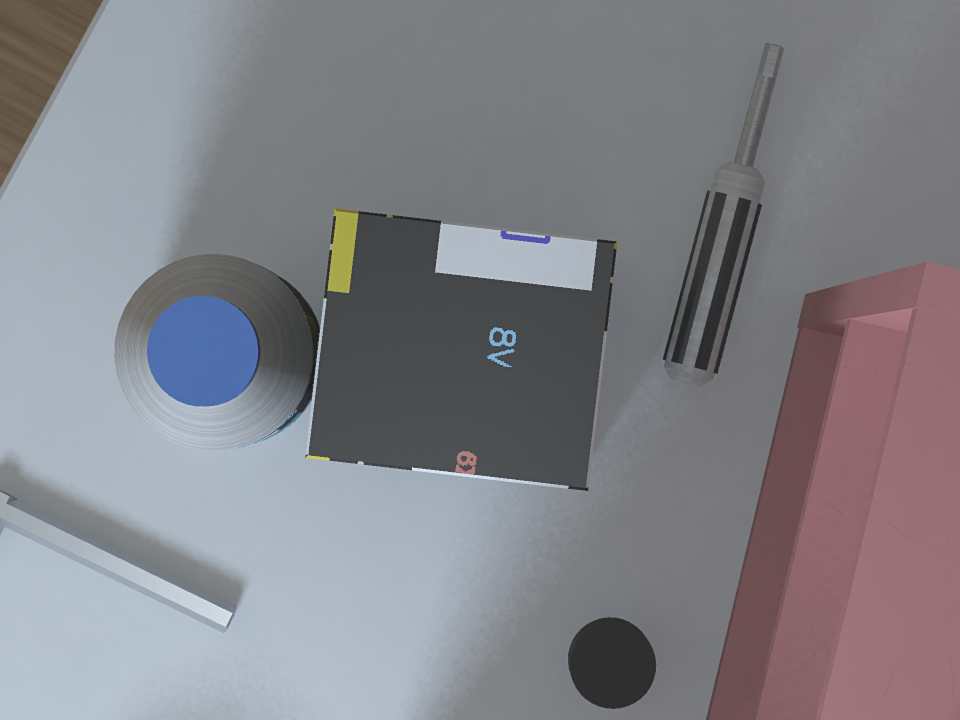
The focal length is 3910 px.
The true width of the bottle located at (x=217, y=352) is 56mm.
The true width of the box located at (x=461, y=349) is 78mm.
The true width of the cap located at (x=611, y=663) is 25mm.
